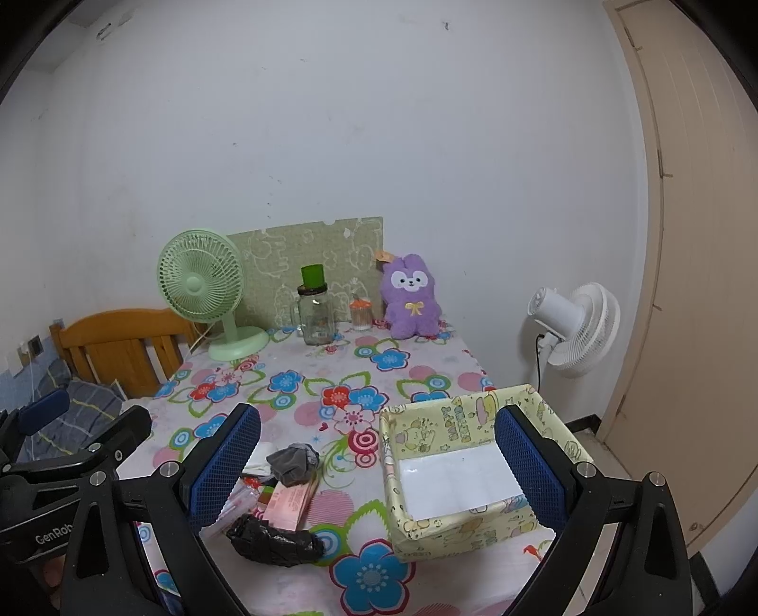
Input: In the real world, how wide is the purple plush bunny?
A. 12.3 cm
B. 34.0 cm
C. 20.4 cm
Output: A. 12.3 cm
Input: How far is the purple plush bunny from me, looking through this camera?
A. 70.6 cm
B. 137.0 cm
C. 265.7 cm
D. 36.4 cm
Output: A. 70.6 cm
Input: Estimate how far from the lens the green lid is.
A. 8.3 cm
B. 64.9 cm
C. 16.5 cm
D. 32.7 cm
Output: B. 64.9 cm
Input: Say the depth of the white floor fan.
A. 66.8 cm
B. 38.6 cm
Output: A. 66.8 cm
